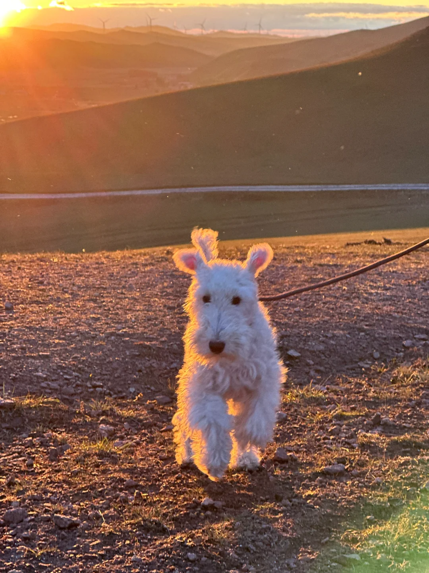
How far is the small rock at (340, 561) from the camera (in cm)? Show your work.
Edge pixels: (332, 558), (349, 565)
Real size ≈ 11.6 cm
Size in pixels = √((349 - 332)² + (565 - 558)²) = 18 px
Focal length ≈ 650 px
Depth = focal length × real size / size in pixels = 650 × 11.6 / 18 = 418.9 cm
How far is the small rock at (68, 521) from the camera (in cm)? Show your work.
Edge pixels: (52, 518), (80, 523)
Real size ≈ 19.6 cm
Size in pixels = √((80 - 52)² + (523 - 518)²) = 28 px
Depth = focal length × real size / size in pixels = 650 × 19.6 / 28 = 455.0 cm
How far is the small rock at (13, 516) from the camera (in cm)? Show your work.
Edge pixels: (3, 520), (27, 510)
Real size ≈ 17.9 cm
Size in pixels = √((27 - 3)² + (520 - 510)²) = 26 px
Depth = focal length × real size / size in pixels = 650 × 17.9 / 26 = 447.5 cm
